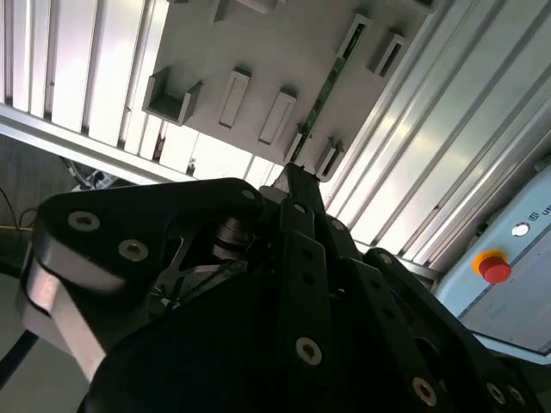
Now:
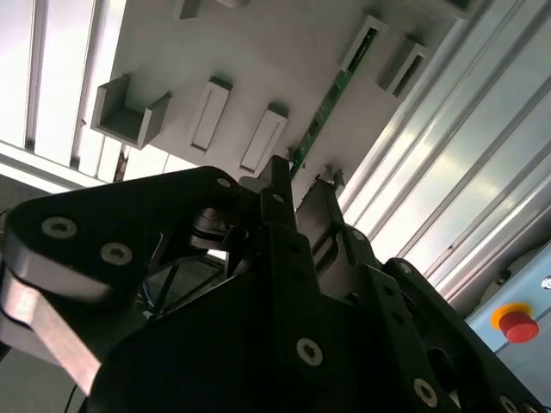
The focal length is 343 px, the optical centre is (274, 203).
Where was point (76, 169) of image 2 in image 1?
[122, 149]
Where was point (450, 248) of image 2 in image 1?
[436, 207]
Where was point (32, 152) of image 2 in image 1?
[86, 136]
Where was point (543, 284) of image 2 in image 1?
[513, 232]
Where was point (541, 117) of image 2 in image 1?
[503, 91]
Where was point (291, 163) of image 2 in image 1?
[300, 135]
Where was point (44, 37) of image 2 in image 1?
[101, 40]
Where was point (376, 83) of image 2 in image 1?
[366, 67]
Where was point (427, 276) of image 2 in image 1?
[417, 236]
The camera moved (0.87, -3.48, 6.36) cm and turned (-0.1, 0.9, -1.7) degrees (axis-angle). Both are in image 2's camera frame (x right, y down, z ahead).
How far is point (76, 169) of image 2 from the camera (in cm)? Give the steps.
Same point in image 1: (122, 149)
Lens distortion: small
With the camera's turn undone = (122, 149) rotated by (0.1, -0.9, 1.7) degrees = (117, 143)
Parallax in x = 117 − 76 = 41 px
Pixels from centre = 117 − 274 = -157 px
Depth = (focal length × move right − pixels from centre × move ahead) / parallax = (343 × 0.87 − (-157) × 6.36) / 41 = (298.41 − (-998.52)) / 41 = 1296.93 / 41 = 31.6 cm
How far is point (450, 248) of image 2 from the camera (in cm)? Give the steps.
Same point in image 1: (436, 207)
Lens distortion: small
With the camera's turn undone = (436, 207) rotated by (0.1, -0.9, 1.7) degrees = (429, 211)
Parallax in y = 211 − 248 = -37 px
Pixels from centre = 211 − 203 = 8 px
Depth = (focal length × move down − pixels from centre × move ahead) / parallax = (343 × (-3.48) − 8 × 6.36) / (-37) = (-1193.64 − 50.88) / (-37) = -1244.52 / (-37) = 33.6 cm
